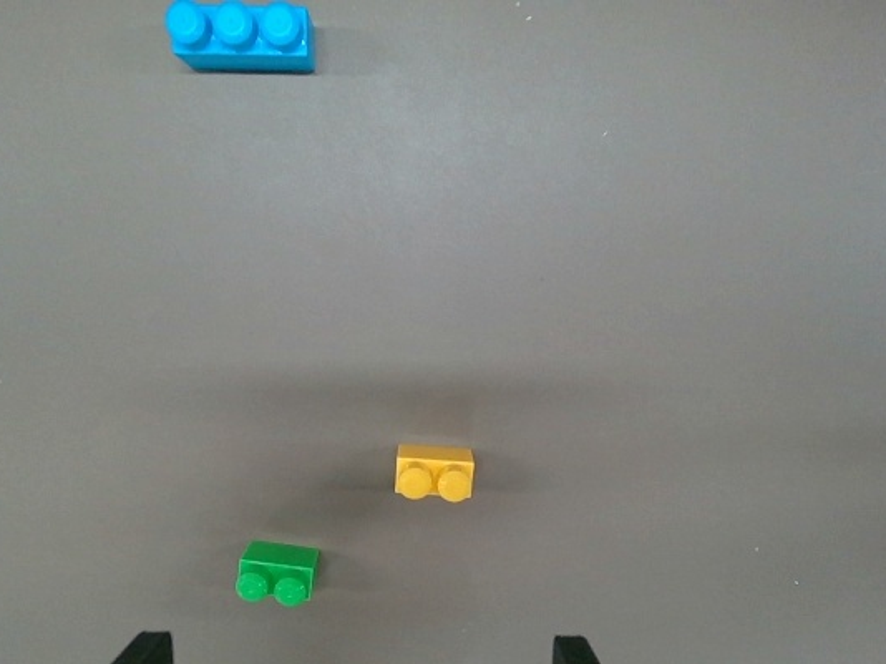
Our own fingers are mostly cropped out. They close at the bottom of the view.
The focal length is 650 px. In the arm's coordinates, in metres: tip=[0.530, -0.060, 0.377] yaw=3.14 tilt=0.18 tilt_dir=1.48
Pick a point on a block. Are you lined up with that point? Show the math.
Block: at (219, 37)
Going straight down, the gripper lands at: (400, 356)
Offset right in the picture: about -0.117 m
Offset up in the picture: about 0.233 m
Picture right, in the arm's axes = (cos(yaw), sin(yaw)) = (cos(3.14), sin(3.14)) = (-1.000, 0.002)
Picture up, in the arm's axes = (-sin(yaw), cos(yaw)) = (-0.002, -1.000)
Move = offset right * picture right + offset up * picture up = -0.117 * (-1.000, 0.002) + 0.233 * (-0.002, -1.000) = (0.117, -0.233) m
Target = tip + move = (0.530, -0.060) + (0.117, -0.233) = (0.647, -0.293) m
Length of the move = sqrt(0.117^2 + (-0.233)^2) = 0.261 m
Lined up (within 0.02 m)? 0.261 >= 0.02, so no
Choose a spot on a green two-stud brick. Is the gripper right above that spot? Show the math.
Green two-stud brick: at (281, 571)
Going straight down, the gripper lands at: (400, 356)
Offset right in the picture: about -0.104 m
Offset up in the picture: about -0.172 m
Picture right, in the arm's axes = (cos(yaw), sin(yaw)) = (cos(3.14), sin(3.14)) = (-1.000, 0.002)
Picture up, in the arm's axes = (-sin(yaw), cos(yaw)) = (-0.002, -1.000)
Move = offset right * picture right + offset up * picture up = -0.104 * (-1.000, 0.002) + (-0.172) * (-0.002, -1.000) = (0.104, 0.172) m
Target = tip + move = (0.530, -0.060) + (0.104, 0.172) = (0.634, 0.112) m
Length of the move = sqrt(0.104^2 + 0.172^2) = 0.201 m
Lined up (within 0.02 m)? 0.201 >= 0.02, so no
